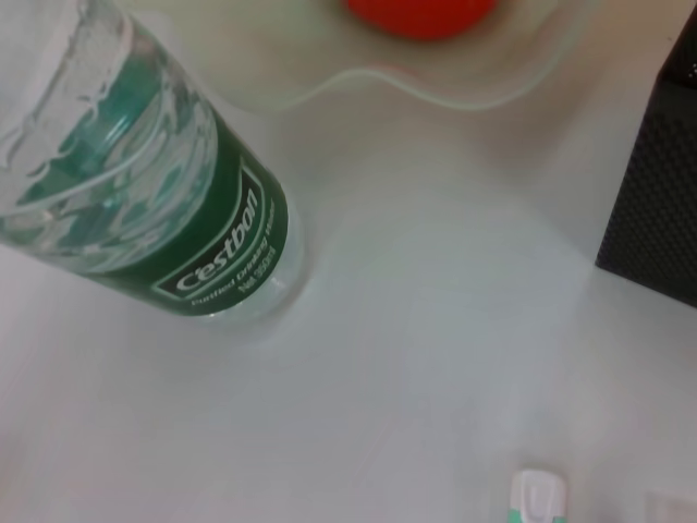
What is the true 3D distance from the spot at pixel <454, 335> to the spot at pixel <322, 502>?
(1) 0.148 meters
(2) 0.677 meters
(3) 0.316 meters
(4) 0.069 meters
4
How far back from the lens is the spot at pixel <57, 455>?
(1) 0.787 meters
(2) 0.241 meters
(3) 0.358 meters
(4) 0.531 meters
2
Depth of the spot at pixel <263, 258> from the viewer?
(1) 0.074 meters
(2) 0.123 meters
(3) 0.203 meters
3
Camera-to-spot at pixel <345, 43> range?
(1) 0.261 meters
(2) 0.150 meters
1
Tell me how far into the scene the spot at pixel <322, 502> sits, measured from the camera.
(1) 0.134 meters
(2) 0.545 meters
(3) 0.341 meters
(4) 0.214 meters
4
